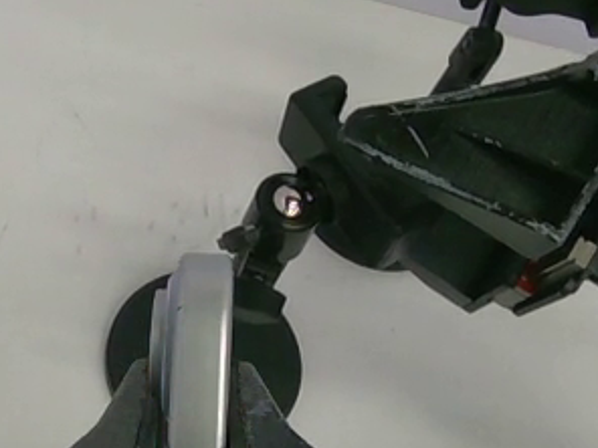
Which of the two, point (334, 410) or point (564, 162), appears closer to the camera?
point (564, 162)

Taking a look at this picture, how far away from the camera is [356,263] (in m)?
0.514

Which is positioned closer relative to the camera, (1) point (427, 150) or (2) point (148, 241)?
(1) point (427, 150)

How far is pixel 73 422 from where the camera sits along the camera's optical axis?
0.410 metres

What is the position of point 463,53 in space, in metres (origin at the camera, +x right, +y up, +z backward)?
(0.084, 0.087, -0.430)

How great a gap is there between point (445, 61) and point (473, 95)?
14.69 inches

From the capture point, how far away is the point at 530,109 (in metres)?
0.275

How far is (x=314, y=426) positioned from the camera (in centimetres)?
44.9

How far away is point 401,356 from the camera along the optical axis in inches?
19.29

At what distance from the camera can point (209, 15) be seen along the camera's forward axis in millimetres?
592

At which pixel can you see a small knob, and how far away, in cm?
(283, 206), 30.8 cm

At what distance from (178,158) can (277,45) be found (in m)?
0.132

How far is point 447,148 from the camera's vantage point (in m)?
0.272

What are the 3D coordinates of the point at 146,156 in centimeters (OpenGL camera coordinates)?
(-9.9, 4.4, -51.2)

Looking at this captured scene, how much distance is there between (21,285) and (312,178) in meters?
0.213

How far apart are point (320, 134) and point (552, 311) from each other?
289 mm

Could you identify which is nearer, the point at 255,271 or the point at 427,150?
the point at 427,150

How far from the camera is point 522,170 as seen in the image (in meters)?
0.271
